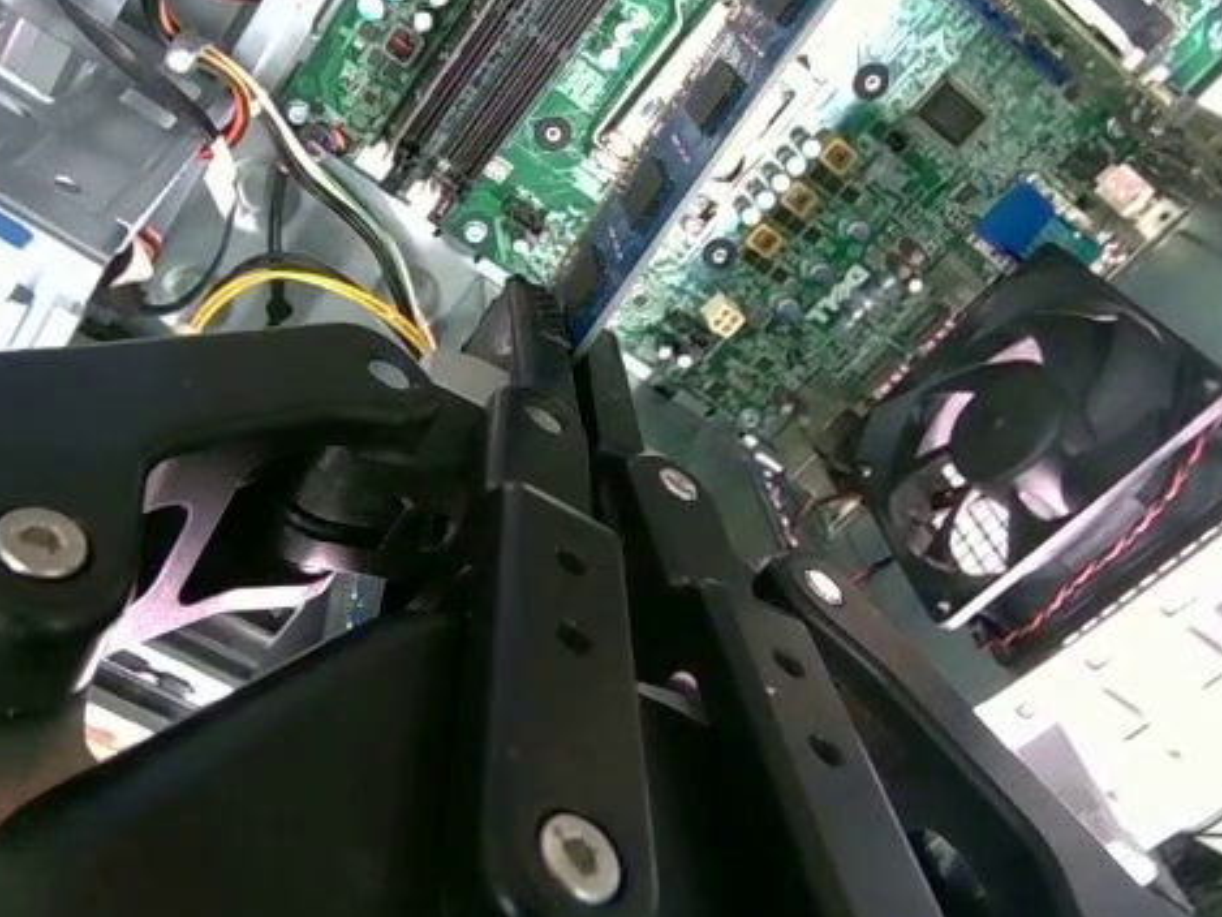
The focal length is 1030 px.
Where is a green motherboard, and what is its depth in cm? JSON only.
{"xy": [931, 110], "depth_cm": 34.2}
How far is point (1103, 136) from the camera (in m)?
0.346
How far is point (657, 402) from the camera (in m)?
0.405
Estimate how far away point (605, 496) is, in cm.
12.3
